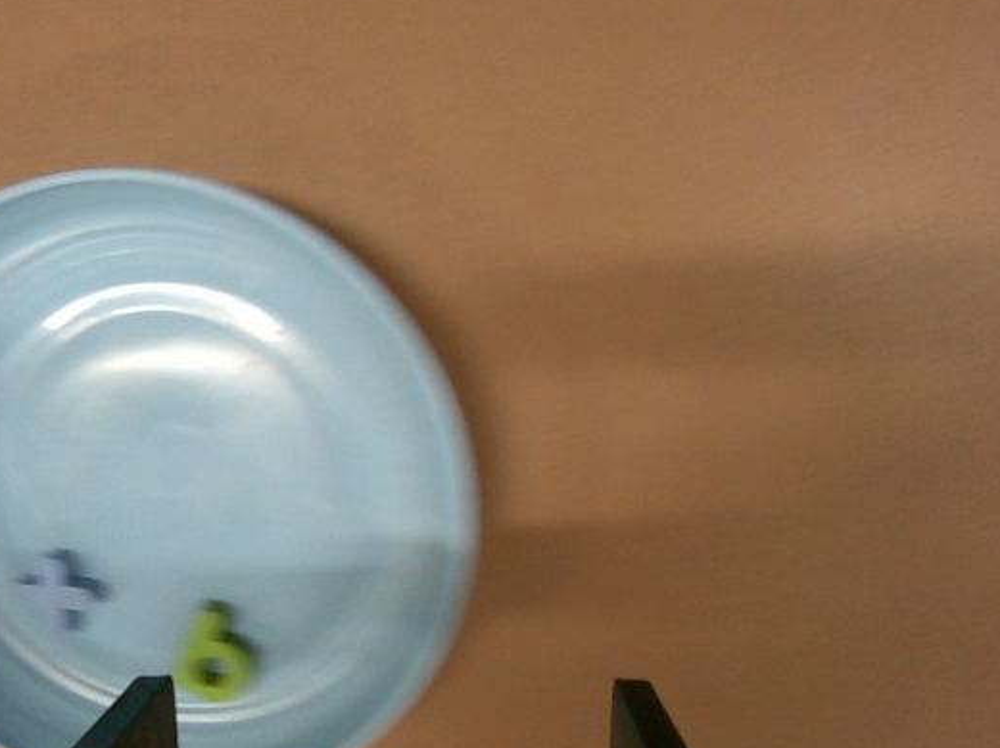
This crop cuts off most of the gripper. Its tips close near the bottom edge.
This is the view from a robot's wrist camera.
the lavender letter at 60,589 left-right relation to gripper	left
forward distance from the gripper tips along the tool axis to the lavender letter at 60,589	82 mm
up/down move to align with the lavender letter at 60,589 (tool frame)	5 mm up
